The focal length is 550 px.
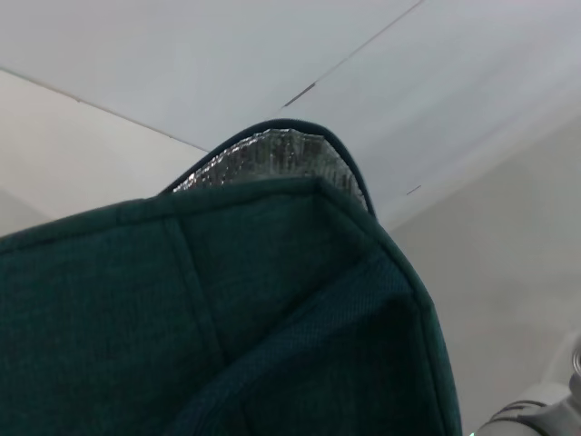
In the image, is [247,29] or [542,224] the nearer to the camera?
[247,29]

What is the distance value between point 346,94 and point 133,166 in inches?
11.97

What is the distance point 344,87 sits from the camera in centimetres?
66.4

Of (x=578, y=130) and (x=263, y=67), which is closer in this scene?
(x=263, y=67)

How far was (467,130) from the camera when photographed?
1053 millimetres

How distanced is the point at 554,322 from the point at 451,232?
33.9 centimetres

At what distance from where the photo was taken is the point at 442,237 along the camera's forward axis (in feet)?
5.019

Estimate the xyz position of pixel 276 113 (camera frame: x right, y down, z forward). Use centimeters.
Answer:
(-1.0, -12.5, 64.7)

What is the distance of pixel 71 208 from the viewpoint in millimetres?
380

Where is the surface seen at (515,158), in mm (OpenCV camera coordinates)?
(609, -165, 1473)

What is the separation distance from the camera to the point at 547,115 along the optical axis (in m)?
1.244

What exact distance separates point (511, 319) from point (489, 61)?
2.872 feet

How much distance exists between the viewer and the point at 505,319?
4.817 ft

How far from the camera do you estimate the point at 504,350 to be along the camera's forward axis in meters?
1.468

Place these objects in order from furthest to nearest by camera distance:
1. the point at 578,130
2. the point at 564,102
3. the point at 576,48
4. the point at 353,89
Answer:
the point at 578,130 > the point at 564,102 > the point at 576,48 > the point at 353,89

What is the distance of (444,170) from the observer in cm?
124.8

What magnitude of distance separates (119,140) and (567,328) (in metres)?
1.315

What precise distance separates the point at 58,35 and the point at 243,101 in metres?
0.225

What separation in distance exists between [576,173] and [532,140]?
0.148 m

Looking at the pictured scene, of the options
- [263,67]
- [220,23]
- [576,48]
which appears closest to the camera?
[220,23]

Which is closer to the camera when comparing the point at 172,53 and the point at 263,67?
the point at 172,53

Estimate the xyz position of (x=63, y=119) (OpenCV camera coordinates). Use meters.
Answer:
(-0.172, -0.079, 0.434)

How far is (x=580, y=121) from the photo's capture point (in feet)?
4.667
